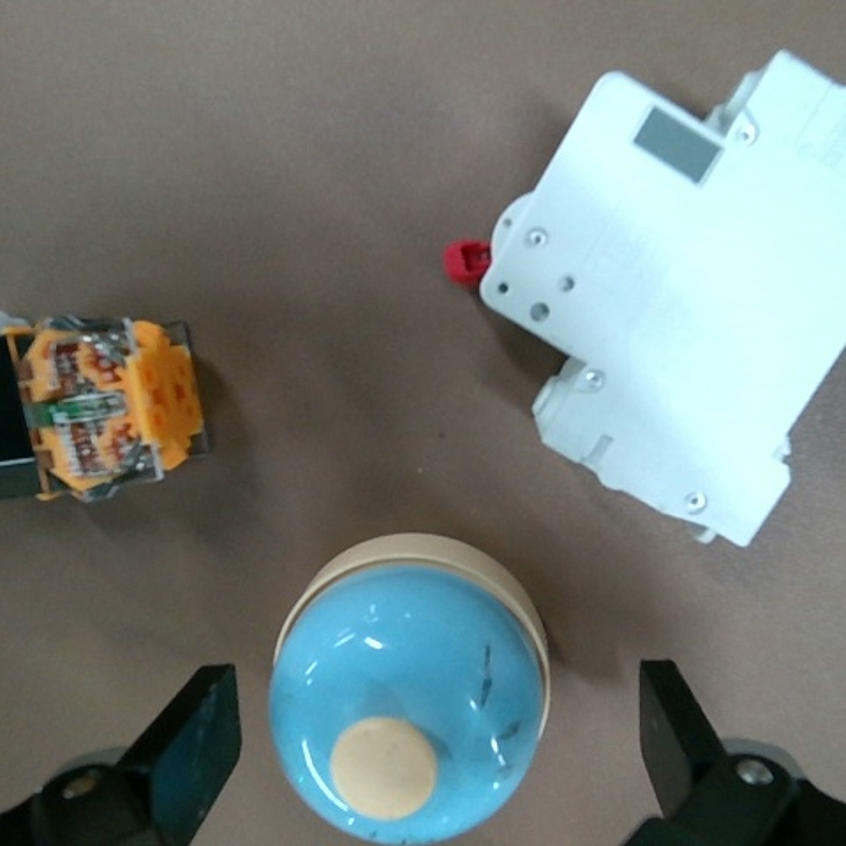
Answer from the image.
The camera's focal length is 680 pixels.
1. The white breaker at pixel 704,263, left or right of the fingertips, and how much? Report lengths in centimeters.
Looks like 5cm to the right.
